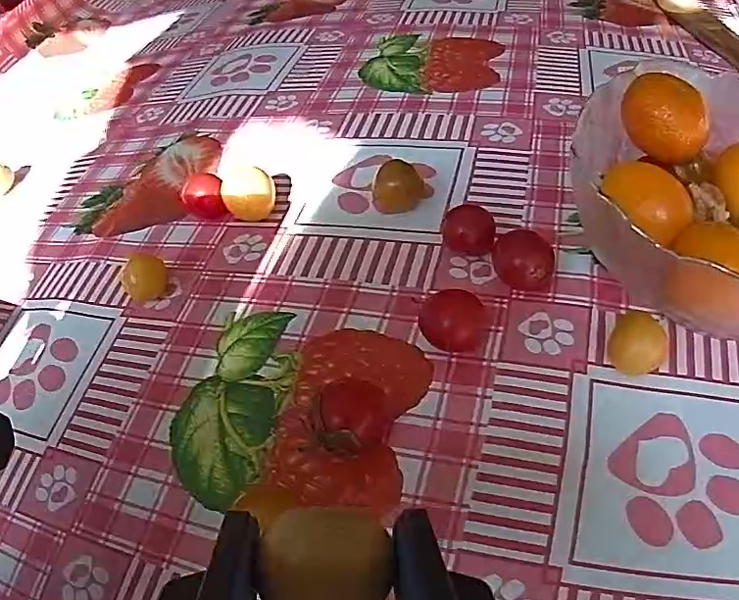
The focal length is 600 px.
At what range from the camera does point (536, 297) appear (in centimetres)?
21.0

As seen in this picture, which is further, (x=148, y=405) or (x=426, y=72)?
(x=426, y=72)

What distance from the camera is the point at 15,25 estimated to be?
47.2cm

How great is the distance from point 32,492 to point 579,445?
0.190 metres

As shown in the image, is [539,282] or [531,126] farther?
[531,126]

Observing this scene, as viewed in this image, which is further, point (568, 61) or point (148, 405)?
point (568, 61)

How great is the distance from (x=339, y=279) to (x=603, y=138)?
0.380 feet

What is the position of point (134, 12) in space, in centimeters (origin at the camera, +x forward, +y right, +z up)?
(54.8, -23.6, 31.0)

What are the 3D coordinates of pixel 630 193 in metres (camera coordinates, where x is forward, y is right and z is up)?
(0.192, 0.090, 0.038)

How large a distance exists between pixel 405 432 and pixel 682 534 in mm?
91

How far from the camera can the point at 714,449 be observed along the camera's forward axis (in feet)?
0.525

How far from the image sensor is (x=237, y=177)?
25.6cm

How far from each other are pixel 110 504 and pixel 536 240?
17.2 centimetres

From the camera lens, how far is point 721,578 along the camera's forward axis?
5.26 inches

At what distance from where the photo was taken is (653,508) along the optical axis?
0.500 feet

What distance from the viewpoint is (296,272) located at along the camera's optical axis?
0.238 metres

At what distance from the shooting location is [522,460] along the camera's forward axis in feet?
0.557

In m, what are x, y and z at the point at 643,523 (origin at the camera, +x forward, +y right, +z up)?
(0.150, 0.079, -0.060)

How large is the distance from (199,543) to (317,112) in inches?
9.36

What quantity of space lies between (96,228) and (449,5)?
29.0 cm

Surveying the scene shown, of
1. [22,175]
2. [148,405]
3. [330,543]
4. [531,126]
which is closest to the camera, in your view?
[330,543]

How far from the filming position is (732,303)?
0.151m

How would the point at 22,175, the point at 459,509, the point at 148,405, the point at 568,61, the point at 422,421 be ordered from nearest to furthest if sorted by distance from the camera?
the point at 459,509 → the point at 422,421 → the point at 148,405 → the point at 568,61 → the point at 22,175
